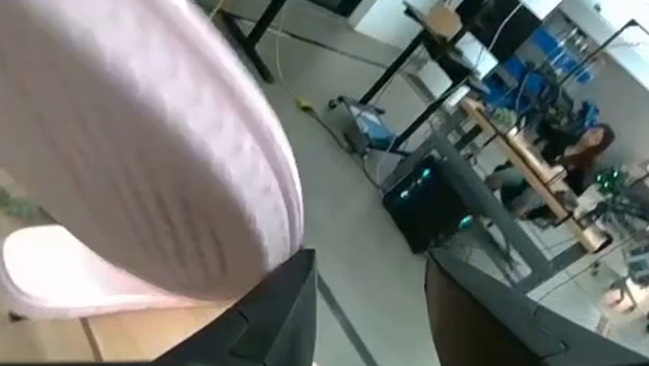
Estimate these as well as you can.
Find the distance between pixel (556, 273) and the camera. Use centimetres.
Somewhere near 265 centimetres.
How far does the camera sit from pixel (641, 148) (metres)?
Approximately 3.45 metres.
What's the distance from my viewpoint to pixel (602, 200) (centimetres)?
About 290 centimetres from the camera.
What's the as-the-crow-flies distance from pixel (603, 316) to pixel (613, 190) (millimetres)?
roughly 1682 millimetres
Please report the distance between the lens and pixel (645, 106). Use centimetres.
341 centimetres, roughly.
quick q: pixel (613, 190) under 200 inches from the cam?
yes
